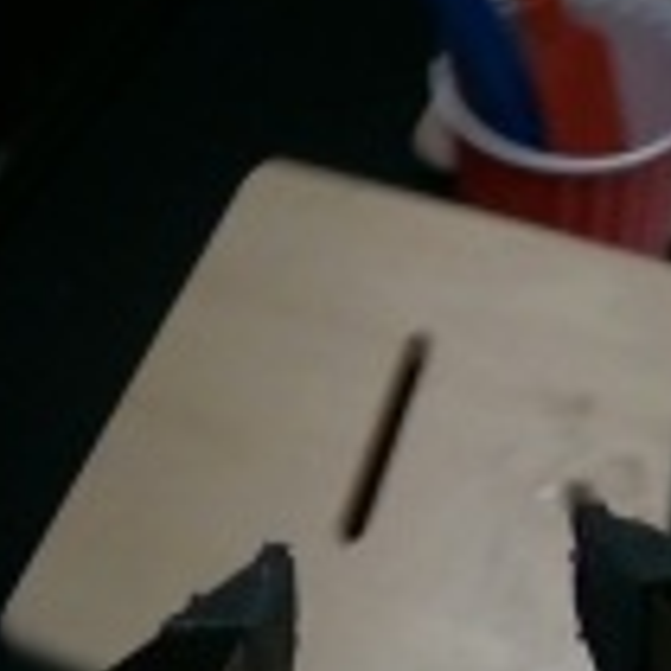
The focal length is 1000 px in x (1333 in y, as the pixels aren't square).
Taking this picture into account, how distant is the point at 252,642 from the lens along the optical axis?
11.4 centimetres

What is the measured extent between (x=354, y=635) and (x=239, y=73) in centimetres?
40.7

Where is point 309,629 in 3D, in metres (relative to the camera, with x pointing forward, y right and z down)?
(0.262, -0.007, 0.058)

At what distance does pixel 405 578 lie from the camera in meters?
0.268

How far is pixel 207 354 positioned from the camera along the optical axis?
0.323 metres

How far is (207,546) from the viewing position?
0.281 metres

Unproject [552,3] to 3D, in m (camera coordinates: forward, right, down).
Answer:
(0.427, 0.093, -0.106)

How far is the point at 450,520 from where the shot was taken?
10.89 inches

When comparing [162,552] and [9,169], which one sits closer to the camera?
[162,552]

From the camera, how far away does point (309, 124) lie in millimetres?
585

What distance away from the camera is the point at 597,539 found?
0.129m

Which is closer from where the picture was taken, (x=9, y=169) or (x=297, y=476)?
(x=297, y=476)

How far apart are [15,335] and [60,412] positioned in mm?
52

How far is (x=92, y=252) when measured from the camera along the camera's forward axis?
542mm

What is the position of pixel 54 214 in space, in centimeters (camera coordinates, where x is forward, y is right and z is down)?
(56.3, -15.3, -4.9)

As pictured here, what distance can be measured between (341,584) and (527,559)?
50mm

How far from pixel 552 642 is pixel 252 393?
0.364 ft

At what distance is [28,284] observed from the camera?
0.533 metres

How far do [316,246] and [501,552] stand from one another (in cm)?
11.4

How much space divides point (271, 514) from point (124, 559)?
0.137ft
